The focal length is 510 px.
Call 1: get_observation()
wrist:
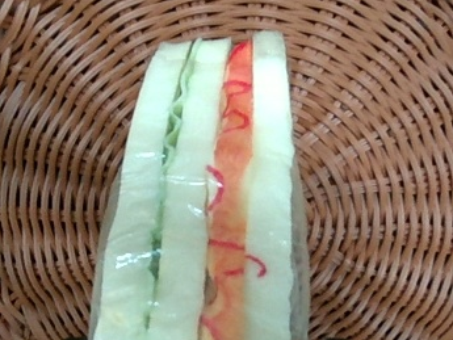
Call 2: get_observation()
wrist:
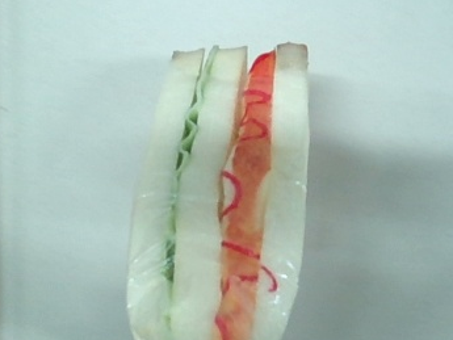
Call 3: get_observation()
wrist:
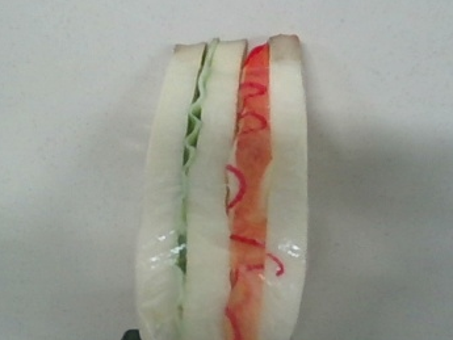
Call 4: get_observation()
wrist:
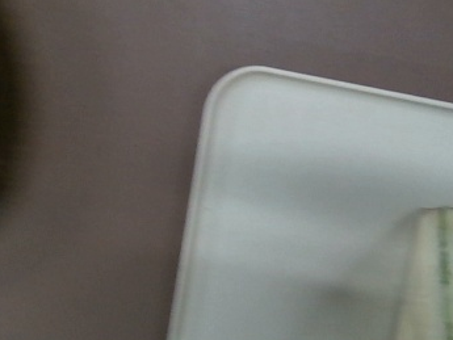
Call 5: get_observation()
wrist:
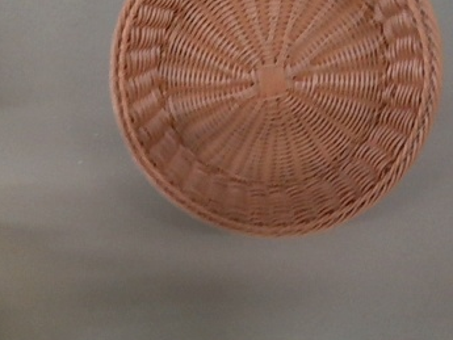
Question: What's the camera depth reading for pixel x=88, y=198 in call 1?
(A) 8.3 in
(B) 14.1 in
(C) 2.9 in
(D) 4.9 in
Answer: A

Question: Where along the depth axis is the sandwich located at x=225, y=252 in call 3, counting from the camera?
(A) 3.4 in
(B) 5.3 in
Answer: B

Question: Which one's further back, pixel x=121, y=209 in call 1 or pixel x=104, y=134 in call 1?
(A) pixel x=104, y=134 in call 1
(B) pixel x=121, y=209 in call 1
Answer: A

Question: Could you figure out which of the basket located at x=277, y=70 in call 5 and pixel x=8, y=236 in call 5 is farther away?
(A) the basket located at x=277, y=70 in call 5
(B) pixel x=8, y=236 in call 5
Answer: B

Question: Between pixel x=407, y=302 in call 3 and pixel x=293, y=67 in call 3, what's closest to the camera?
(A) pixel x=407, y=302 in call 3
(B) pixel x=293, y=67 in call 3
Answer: B

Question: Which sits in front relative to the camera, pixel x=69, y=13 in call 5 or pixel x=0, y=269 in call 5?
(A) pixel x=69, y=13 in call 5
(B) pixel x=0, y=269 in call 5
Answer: A

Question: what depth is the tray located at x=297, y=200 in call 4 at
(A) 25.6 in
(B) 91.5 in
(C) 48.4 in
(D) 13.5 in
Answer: D

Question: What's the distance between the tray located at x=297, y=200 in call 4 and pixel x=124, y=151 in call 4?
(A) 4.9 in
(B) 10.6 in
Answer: A

